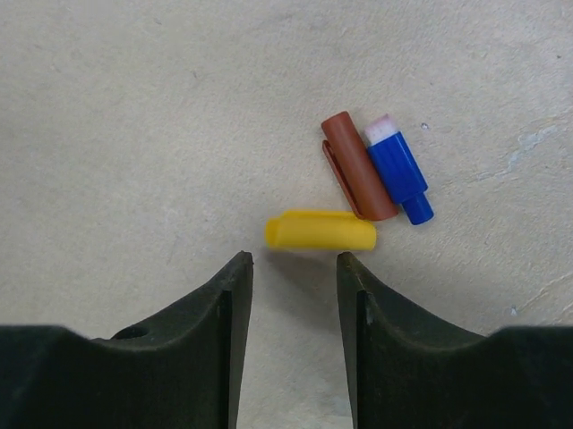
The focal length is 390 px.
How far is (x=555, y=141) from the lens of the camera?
131mm

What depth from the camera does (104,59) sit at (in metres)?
0.158

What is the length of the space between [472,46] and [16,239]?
0.694 ft

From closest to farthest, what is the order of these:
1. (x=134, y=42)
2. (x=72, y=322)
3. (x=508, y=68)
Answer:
(x=508, y=68)
(x=134, y=42)
(x=72, y=322)

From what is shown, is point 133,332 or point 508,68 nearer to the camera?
point 133,332

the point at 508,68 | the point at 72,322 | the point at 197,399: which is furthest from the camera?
the point at 72,322

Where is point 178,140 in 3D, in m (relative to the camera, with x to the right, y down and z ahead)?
(-0.044, -0.030, 0.159)

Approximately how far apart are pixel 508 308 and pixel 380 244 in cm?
5.6

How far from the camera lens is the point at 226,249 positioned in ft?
0.540

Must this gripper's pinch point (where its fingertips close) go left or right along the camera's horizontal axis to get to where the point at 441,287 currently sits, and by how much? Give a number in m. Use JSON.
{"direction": "right", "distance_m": 0.058}

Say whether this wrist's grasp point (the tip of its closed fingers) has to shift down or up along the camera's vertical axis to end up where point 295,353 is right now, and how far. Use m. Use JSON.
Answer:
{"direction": "down", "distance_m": 0.043}

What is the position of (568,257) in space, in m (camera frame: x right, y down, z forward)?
(0.104, 0.016, 0.138)

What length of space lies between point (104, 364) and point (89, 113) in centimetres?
14.9

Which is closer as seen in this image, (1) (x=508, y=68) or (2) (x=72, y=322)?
(1) (x=508, y=68)

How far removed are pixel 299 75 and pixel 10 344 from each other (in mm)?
130

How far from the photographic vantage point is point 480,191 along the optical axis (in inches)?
5.49

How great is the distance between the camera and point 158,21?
151 mm

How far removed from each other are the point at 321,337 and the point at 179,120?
10.8 centimetres

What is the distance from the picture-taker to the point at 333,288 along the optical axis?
159 mm

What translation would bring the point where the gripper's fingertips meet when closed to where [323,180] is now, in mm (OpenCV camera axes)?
(11, -31, 1)

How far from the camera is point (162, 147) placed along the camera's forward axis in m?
0.161

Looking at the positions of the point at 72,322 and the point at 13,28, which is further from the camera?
the point at 72,322

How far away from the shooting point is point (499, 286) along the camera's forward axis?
145 millimetres

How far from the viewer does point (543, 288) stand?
0.142 metres

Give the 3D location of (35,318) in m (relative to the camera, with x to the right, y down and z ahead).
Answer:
(-0.125, 0.052, 0.193)

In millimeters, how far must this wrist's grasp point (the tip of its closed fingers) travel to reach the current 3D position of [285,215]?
18

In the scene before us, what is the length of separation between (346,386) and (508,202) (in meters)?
0.101
